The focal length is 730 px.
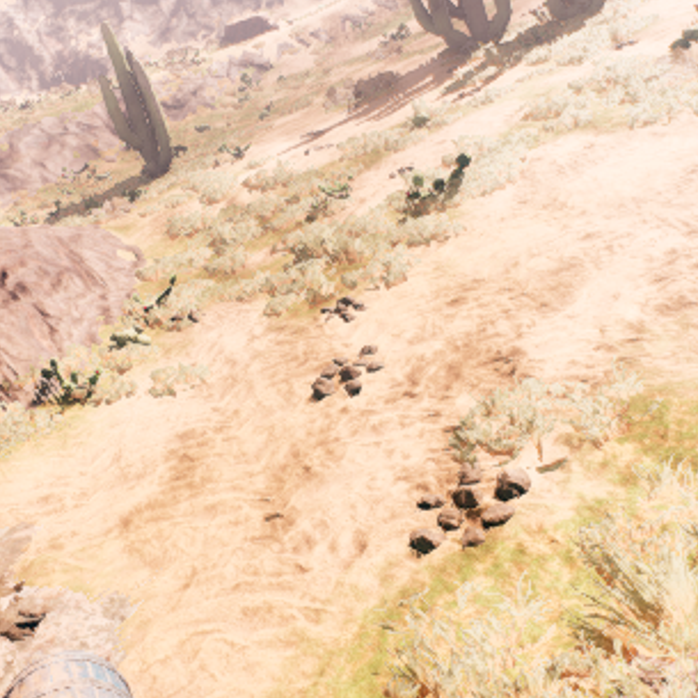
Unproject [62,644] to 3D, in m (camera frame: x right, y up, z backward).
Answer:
(-1.72, -1.78, -4.06)

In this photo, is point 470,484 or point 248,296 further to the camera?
point 248,296

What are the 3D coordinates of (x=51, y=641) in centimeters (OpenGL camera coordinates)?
(-180, -179, -410)

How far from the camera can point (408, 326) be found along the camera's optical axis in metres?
7.04

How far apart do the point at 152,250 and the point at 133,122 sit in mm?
8579

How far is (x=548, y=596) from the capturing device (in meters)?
3.66

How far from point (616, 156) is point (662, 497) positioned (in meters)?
6.12

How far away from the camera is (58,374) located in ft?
27.5

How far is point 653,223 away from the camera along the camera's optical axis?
729 cm

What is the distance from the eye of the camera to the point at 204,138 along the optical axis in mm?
24462

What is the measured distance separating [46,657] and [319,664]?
1.34 meters

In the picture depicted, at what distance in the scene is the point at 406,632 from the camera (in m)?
3.60

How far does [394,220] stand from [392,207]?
71 cm

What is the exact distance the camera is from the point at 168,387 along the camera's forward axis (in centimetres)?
759

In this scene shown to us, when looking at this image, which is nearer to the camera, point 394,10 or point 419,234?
point 419,234

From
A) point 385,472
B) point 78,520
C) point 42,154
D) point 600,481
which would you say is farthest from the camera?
point 42,154

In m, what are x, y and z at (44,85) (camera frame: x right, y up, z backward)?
(-18.94, 16.30, -44.03)

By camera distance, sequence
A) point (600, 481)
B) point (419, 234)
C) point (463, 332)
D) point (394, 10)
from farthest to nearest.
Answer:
1. point (394, 10)
2. point (419, 234)
3. point (463, 332)
4. point (600, 481)

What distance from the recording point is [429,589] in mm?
3866

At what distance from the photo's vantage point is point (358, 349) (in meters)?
7.01

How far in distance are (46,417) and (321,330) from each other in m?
3.17

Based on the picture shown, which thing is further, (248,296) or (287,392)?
(248,296)

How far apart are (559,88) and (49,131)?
20461 mm
